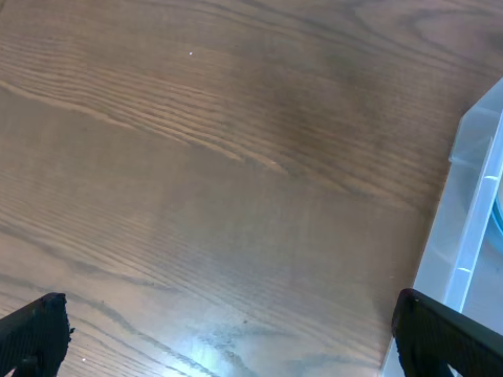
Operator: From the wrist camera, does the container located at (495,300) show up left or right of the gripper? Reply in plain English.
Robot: The container located at (495,300) lies to the gripper's right.
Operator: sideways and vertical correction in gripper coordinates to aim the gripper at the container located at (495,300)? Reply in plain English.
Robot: To line the gripper up with the container located at (495,300) in its own frame, it should move 0.304 m to the right and 0.205 m down.
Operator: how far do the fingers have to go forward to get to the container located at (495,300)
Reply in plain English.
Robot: Along the tool axis, the container located at (495,300) sits beyond the tool tip by 0.213 m.
